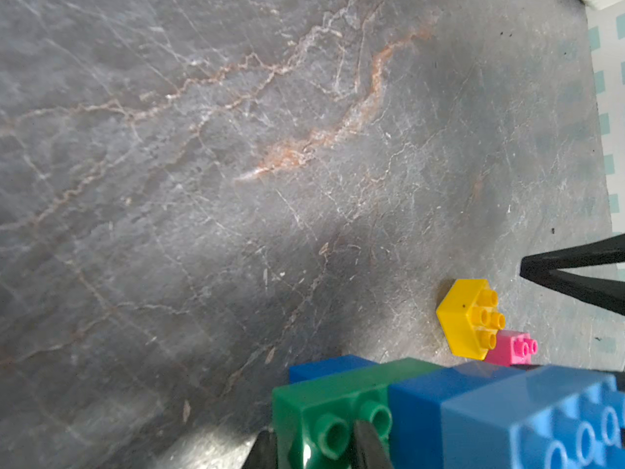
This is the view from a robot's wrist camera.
1. When the green brick at <324, 437> is pulled away from the light blue brick at <538, 462>, which side of the green brick at <324, 437> goes last, left or right?
A: left
B: right
B
2. Seen by the camera, which item is not farther right, the light blue brick at <538, 462> or the green brick at <324, 437>?
A: the green brick
B: the light blue brick
A
